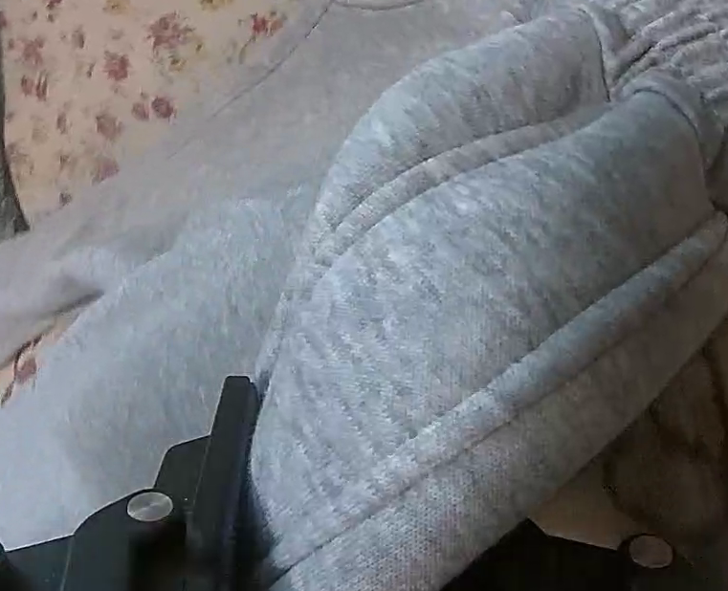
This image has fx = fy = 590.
[INFO] pixel column 42, row 341 camera distance: 53.1cm
[INFO] depth reading for pixel column 337, row 337: 9.1cm
[INFO] more remote of pixel column 86, row 42 and pixel column 523, row 437: pixel column 86, row 42
[INFO] depth separation pixel column 564, row 552 to pixel column 153, row 54: 36.3cm
[INFO] 3D distance between pixel column 86, row 42 and pixel column 601, row 383: 53.1cm
[INFO] viewer distance to pixel column 601, row 383: 8.2cm
